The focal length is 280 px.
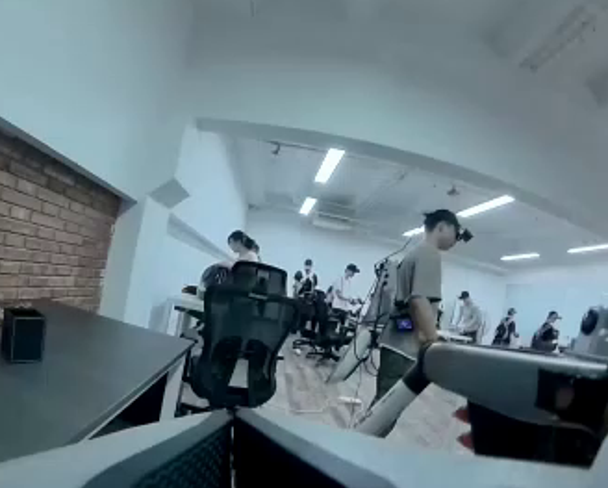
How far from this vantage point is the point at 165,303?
2.505m

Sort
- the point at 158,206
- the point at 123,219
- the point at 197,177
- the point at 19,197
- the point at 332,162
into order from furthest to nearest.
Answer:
the point at 332,162 → the point at 197,177 → the point at 158,206 → the point at 123,219 → the point at 19,197

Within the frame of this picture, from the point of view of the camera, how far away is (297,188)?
16.311 ft

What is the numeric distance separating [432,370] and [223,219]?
431.4 cm

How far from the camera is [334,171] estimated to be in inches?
174.39

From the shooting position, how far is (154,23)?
4.376 ft

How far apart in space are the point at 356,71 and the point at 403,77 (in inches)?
14.43

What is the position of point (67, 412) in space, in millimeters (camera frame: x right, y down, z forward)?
(-418, 310, 338)

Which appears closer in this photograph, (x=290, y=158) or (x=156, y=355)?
(x=156, y=355)

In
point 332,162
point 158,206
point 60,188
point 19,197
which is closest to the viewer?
point 19,197

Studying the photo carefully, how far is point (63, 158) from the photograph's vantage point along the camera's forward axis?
35.78 inches

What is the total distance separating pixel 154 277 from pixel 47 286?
0.926 m

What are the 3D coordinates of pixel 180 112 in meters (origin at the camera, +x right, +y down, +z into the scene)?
(-0.808, -0.935, 1.733)

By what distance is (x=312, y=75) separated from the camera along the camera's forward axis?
1977mm

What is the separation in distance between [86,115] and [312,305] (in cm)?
400.1

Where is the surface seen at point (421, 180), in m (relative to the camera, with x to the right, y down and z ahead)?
(1.797, -0.959, 4.277)

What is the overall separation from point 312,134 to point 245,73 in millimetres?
690

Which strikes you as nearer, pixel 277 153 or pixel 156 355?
pixel 156 355

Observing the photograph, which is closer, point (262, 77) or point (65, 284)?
point (65, 284)

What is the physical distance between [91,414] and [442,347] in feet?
1.894

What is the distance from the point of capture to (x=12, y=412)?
0.850ft

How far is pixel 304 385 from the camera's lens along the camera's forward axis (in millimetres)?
3169

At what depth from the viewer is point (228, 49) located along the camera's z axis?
6.375 feet
